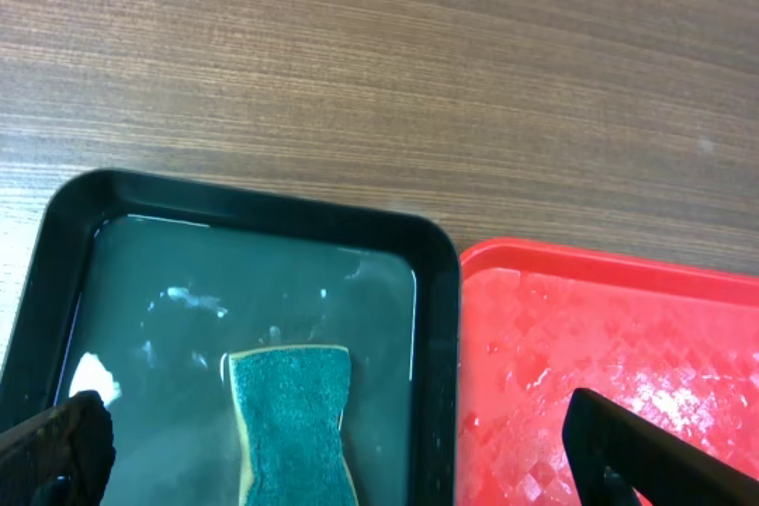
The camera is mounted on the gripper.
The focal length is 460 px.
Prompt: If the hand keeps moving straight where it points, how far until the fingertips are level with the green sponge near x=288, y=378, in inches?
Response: ~3.4 inches

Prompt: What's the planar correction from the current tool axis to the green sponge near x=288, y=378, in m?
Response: left 0.021 meters and down 0.065 meters

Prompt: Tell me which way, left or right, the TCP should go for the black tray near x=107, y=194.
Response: left

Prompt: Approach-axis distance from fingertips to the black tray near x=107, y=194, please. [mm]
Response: ~133 millimeters

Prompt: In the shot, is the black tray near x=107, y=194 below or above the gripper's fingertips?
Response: above

